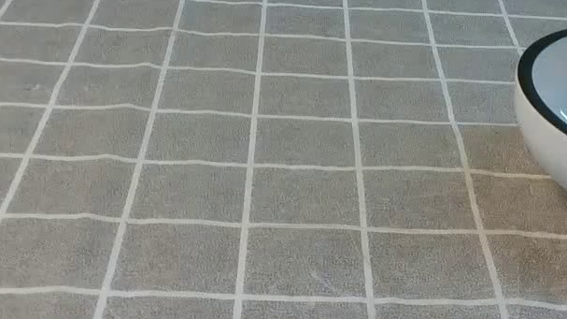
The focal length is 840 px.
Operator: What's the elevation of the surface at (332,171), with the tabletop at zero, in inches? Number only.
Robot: 0.0
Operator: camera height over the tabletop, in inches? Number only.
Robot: 9.1
